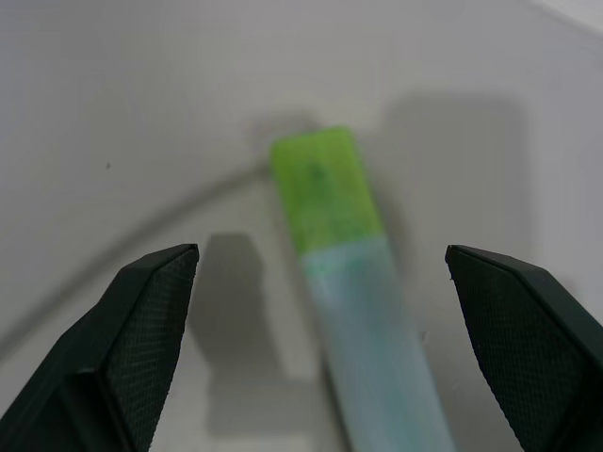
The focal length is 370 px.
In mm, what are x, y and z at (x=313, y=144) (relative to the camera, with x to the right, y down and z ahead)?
(4, -26, 119)

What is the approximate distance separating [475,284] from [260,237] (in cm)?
6.7

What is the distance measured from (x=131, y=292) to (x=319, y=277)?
5.6cm

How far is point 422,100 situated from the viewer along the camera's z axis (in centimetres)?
14.4

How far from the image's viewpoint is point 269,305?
121 millimetres

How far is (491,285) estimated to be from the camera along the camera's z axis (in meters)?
0.082

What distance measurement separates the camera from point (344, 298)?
0.355 feet

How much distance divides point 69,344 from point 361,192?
86 mm

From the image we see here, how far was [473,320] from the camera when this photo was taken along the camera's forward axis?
9.1 centimetres

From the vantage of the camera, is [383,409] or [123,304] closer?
[123,304]

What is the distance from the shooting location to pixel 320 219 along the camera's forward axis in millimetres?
112

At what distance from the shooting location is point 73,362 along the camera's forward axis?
5.7 cm

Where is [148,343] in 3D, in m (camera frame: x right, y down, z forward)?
(-0.029, 0.022, 0.070)

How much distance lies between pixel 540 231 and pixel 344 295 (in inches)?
3.21

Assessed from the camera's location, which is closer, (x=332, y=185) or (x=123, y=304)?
(x=123, y=304)

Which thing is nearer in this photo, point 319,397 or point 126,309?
point 126,309

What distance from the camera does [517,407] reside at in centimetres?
7.3

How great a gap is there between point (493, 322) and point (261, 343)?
0.068 metres

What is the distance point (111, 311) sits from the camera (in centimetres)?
6.5

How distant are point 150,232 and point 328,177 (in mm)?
61

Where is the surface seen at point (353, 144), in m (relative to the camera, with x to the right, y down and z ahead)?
(0.017, -0.027, 0.123)
